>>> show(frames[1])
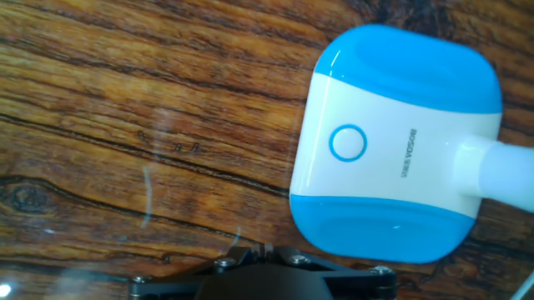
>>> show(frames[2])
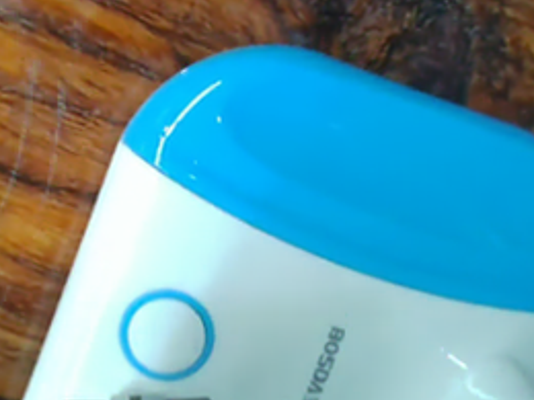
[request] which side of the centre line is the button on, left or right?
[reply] left
